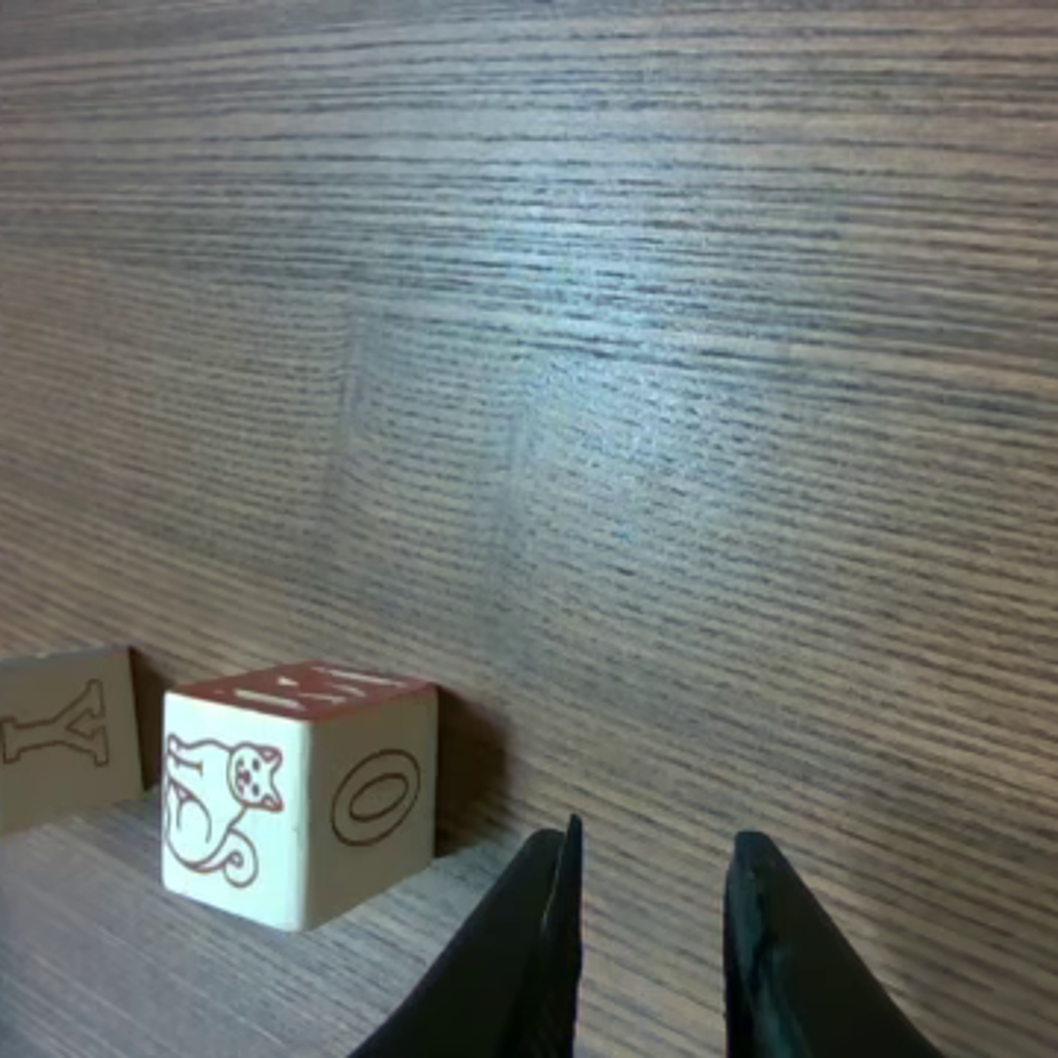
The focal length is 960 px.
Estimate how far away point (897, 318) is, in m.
0.123
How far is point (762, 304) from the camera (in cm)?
13.1
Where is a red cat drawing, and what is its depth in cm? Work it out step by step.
Position in the image: (221, 777)
Opposite edges: (214, 872), (226, 746)
Apparent span = √((226 - 214)² + (872 - 746)²) = 127 px
Physical span ≈ 1.9 cm
Depth = focal length · physical span / apparent span = 960 · 1.9 / 127 = 14.4 cm
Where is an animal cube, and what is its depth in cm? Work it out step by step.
Position in the image: (298, 739)
Opposite edges: (163, 794), (433, 794)
Apparent span = 433 - 163 = 270 px
Physical span ≈ 3.9 cm
Depth = focal length · physical span / apparent span = 960 · 3.9 / 270 = 13.9 cm
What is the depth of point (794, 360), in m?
0.129
